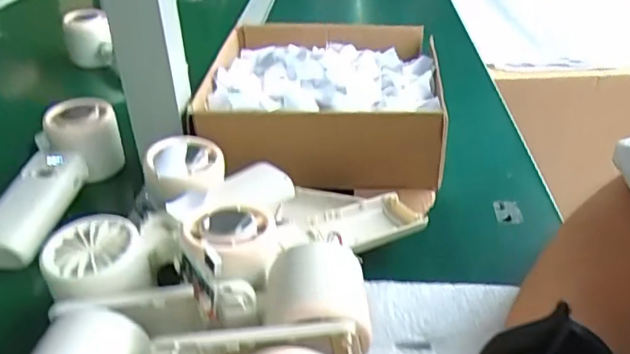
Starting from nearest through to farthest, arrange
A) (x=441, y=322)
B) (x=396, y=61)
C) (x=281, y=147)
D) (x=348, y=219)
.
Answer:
(x=441, y=322)
(x=348, y=219)
(x=281, y=147)
(x=396, y=61)

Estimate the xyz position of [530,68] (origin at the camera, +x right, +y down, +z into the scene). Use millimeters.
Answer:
(341, -172, 878)

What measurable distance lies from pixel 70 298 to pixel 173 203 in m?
0.088

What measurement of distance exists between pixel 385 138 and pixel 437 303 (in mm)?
142

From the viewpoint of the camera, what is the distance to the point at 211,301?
279 millimetres

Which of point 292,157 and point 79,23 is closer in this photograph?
point 292,157

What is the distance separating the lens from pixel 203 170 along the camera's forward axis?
403mm

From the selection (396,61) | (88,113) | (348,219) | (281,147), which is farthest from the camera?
(396,61)

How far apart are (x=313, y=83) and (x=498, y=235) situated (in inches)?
8.26

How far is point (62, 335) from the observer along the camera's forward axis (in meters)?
0.299

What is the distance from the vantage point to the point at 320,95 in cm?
46.3

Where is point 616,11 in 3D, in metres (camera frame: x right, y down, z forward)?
(0.666, -0.366, 1.214)

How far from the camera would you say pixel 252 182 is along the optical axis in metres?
0.412

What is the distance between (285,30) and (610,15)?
0.941 meters

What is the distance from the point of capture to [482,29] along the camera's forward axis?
1199mm

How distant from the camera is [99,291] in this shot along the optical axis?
12.24 inches

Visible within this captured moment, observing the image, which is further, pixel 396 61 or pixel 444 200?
pixel 396 61

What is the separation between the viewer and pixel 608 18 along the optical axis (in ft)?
3.972

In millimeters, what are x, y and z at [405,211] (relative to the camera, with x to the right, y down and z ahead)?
(66, 25, 406)

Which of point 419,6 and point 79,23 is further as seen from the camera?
point 419,6

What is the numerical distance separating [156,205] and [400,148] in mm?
188

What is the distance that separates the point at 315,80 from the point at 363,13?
0.717 meters

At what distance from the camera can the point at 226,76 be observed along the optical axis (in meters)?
0.500
